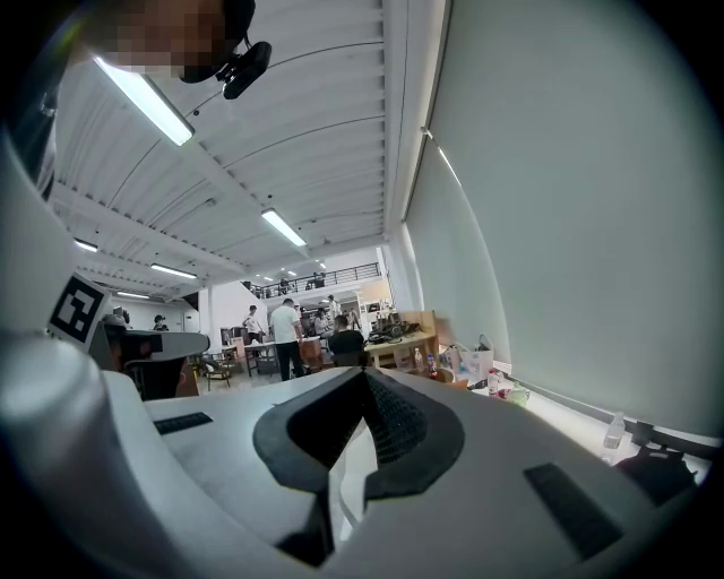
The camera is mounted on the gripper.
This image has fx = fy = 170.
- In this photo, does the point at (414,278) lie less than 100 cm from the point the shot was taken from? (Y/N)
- N.
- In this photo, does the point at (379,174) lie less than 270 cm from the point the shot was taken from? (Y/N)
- Y.
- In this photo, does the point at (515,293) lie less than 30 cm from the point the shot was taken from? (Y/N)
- N.
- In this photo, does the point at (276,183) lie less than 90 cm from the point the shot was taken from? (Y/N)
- N.
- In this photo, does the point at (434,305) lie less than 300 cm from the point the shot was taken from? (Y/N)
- Y.
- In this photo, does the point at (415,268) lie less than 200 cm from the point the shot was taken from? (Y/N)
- N.
